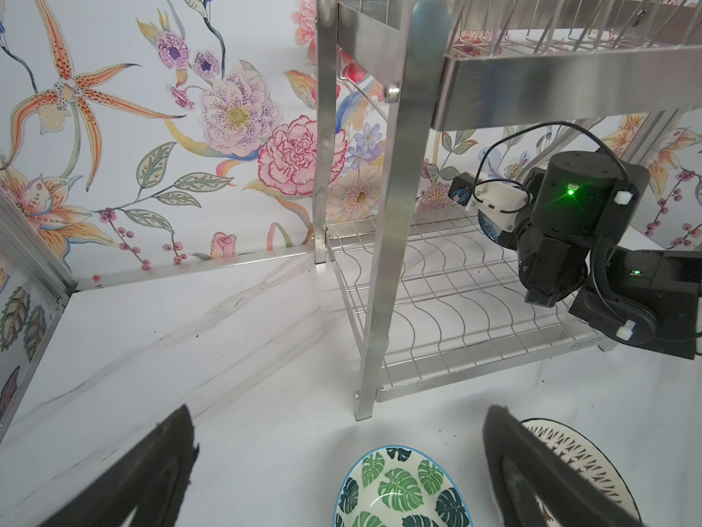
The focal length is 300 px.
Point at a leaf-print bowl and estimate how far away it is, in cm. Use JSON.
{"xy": [397, 489], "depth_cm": 30.7}
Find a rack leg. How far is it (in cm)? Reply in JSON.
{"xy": [427, 19], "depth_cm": 11.8}
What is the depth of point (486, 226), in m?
0.415
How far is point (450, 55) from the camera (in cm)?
13.0
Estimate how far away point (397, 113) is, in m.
0.140
